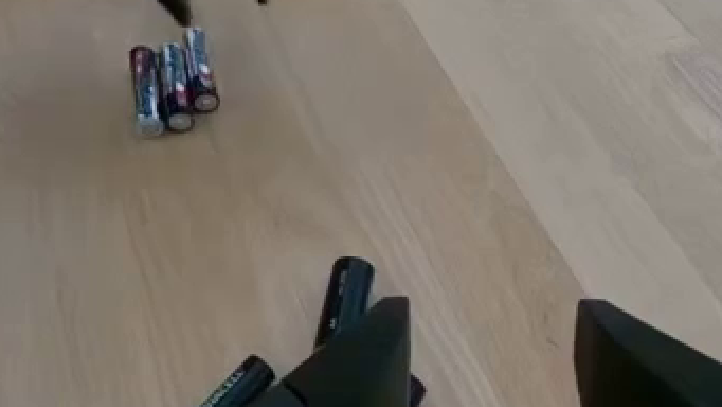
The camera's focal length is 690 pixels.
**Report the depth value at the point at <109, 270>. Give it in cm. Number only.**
22.7

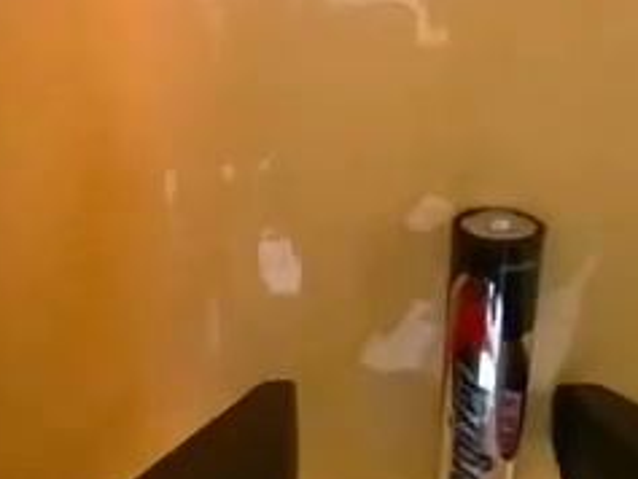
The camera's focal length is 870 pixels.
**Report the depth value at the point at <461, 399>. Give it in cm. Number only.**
10.8

